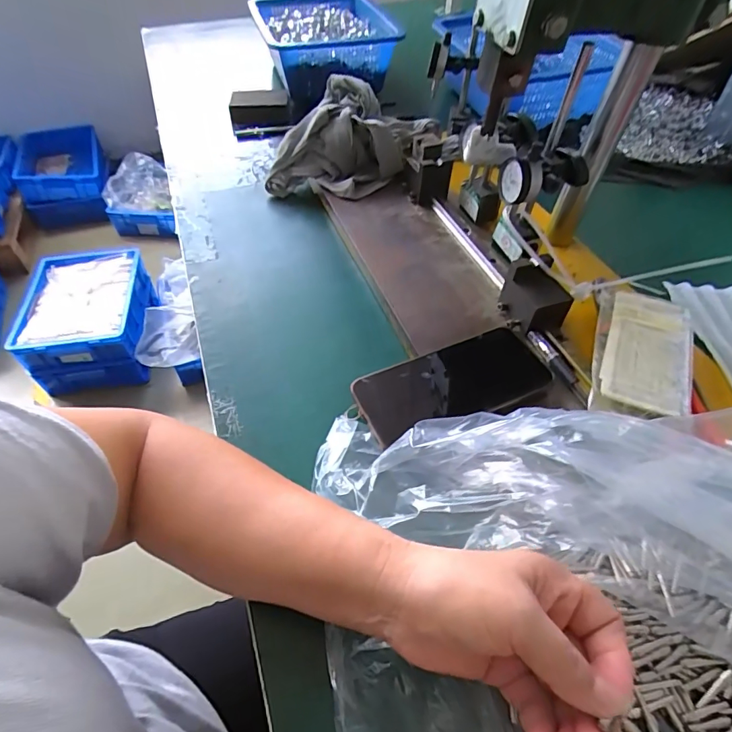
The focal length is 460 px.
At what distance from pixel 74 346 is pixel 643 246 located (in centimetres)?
132.5

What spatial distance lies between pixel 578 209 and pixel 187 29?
1123mm

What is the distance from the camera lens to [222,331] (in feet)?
1.53

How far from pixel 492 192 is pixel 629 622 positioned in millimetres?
430

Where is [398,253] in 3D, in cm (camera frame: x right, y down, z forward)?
(3.4, -12.2, 51.5)

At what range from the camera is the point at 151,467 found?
29.3 centimetres

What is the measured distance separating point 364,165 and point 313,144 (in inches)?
2.76

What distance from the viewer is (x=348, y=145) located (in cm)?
59.7

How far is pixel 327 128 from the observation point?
58.8 centimetres

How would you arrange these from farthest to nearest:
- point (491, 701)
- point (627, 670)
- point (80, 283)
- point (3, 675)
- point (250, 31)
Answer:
point (80, 283), point (250, 31), point (491, 701), point (627, 670), point (3, 675)

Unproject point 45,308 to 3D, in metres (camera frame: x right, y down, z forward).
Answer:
(-0.948, -0.167, 1.318)

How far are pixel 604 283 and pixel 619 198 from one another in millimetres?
309

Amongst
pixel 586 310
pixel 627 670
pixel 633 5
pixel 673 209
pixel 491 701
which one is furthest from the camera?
pixel 673 209

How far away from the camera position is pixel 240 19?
108.2 cm

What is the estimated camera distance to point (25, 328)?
1283 millimetres

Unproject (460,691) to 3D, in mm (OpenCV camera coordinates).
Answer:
(55, 195, 267)

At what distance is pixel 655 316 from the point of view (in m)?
0.42

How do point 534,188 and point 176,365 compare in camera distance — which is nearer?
point 534,188

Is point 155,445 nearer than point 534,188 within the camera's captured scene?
Yes

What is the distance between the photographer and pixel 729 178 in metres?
0.66

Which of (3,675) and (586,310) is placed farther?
(586,310)

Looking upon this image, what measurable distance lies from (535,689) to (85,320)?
4.781 feet

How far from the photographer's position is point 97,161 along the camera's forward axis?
2.15 m
